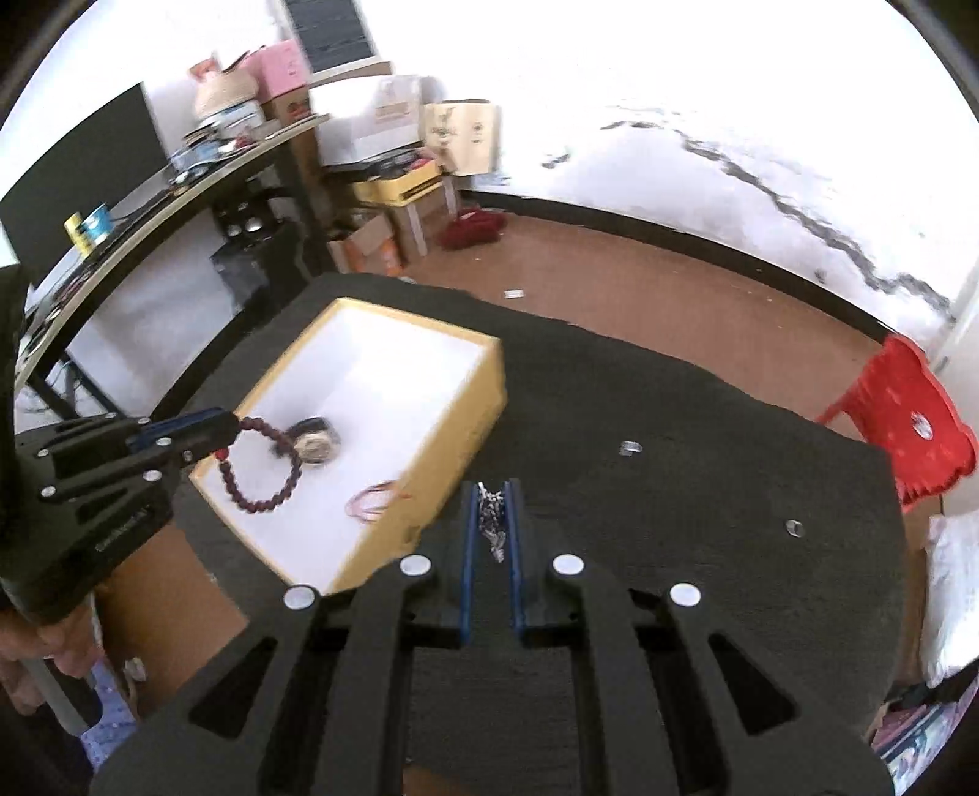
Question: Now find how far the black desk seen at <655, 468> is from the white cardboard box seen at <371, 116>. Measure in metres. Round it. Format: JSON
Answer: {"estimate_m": 1.42}

